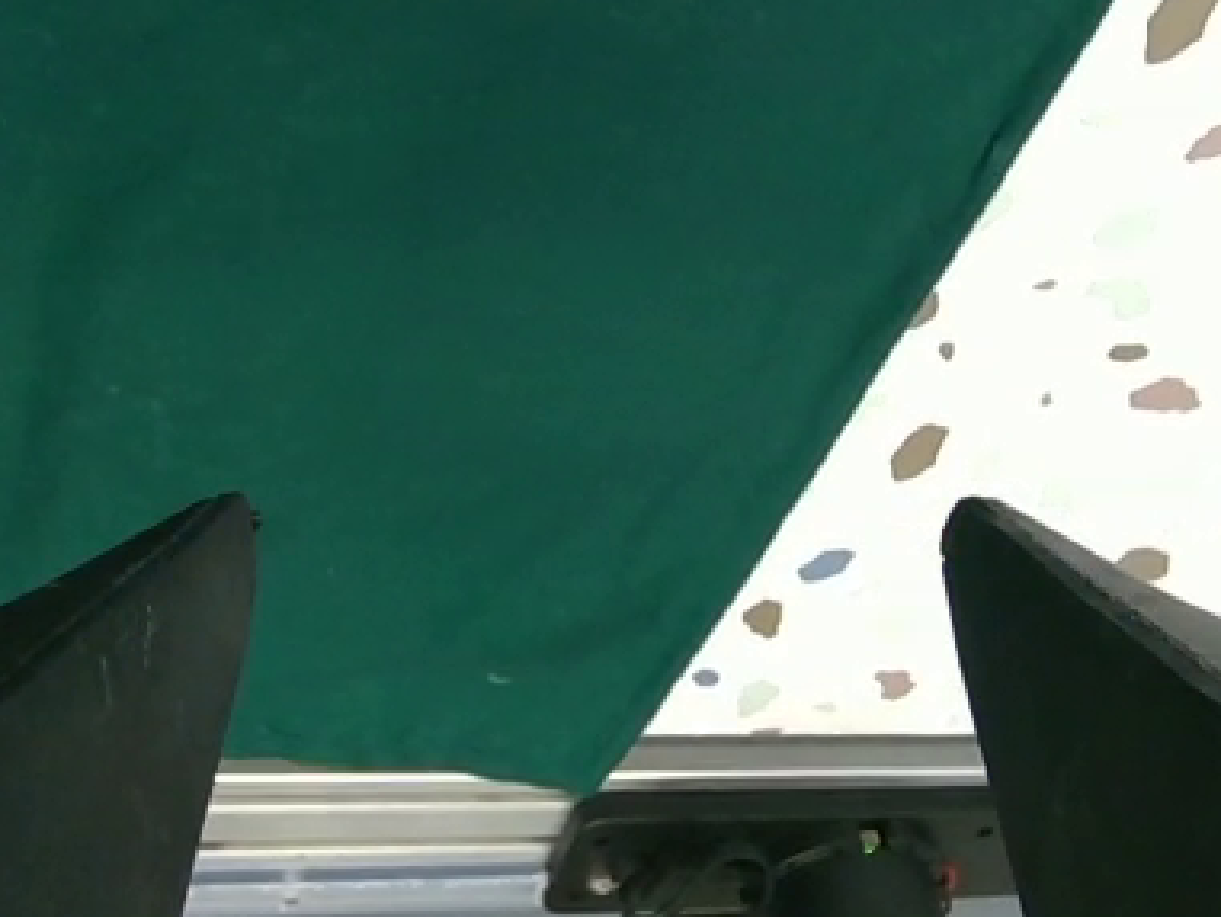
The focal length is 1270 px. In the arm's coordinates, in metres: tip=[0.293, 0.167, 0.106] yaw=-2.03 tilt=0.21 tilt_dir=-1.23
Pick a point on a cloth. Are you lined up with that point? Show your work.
Cloth: pixel (386, 59)
Going straight down, the gripper lands at: (523, 115)
Offset right in the image ≈ -0.023 m
Offset up in the image ≈ 0.012 m
Image right, in the arm's axes = (cos(yaw), sin(yaw)) = (cos(-2.03), sin(-2.03)) = (-0.443, -0.896)
Image up, in the arm's axes = (-sin(yaw), cos(yaw)) = (0.896, -0.443)
Move = offset right · image right + offset up · image up = -0.023 · (-0.443, -0.896) + 0.012 · (0.896, -0.443) = (0.021, 0.015) m
Goal = tip + move = (0.293, 0.167) + (0.021, 0.015) = (0.314, 0.182) m
Length of the move = √(0.021² + 0.015²) = 0.026 m
Lined up (within 0.02 m)? 0.026 ≥ 0.02, so no
